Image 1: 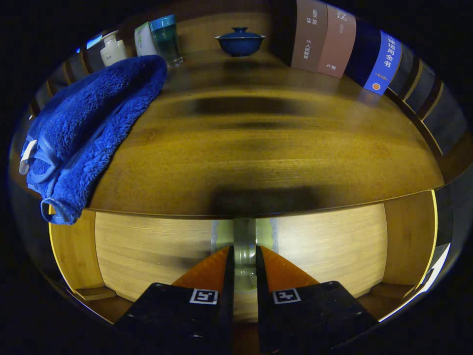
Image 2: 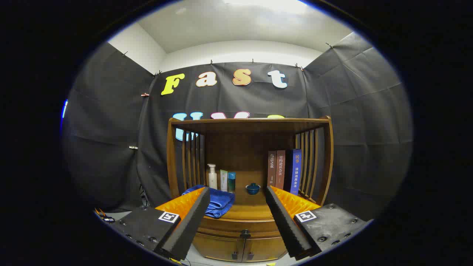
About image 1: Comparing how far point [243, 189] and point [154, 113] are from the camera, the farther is point [154, 113].
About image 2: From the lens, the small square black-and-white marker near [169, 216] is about 6 cm away.
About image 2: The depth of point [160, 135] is 102 cm.
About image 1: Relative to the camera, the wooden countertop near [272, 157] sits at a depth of 9 cm.
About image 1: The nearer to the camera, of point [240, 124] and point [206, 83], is point [240, 124].
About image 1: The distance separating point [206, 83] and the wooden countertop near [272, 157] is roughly 12 cm.
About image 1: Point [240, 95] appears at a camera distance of 12 cm.
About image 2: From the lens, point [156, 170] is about 100 cm away.
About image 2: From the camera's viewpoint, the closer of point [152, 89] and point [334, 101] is point [334, 101].
